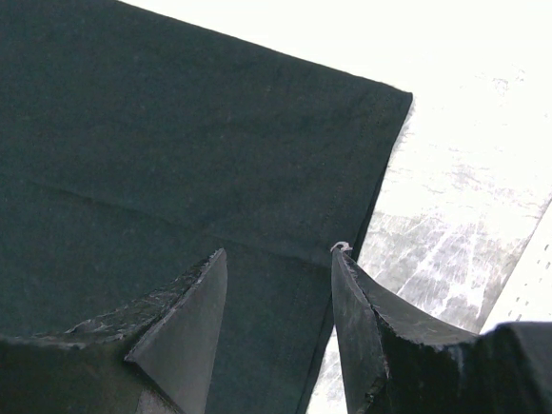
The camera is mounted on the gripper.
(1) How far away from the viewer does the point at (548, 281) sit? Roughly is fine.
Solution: About 23 cm.
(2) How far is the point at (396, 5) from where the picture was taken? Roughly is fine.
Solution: About 23 cm from the camera.
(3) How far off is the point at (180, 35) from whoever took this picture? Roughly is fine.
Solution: About 23 cm from the camera.
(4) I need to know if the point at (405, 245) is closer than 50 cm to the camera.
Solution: yes
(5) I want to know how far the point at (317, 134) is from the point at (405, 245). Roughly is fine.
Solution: Best guess: 9 cm.
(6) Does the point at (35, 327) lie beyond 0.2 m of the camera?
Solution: yes
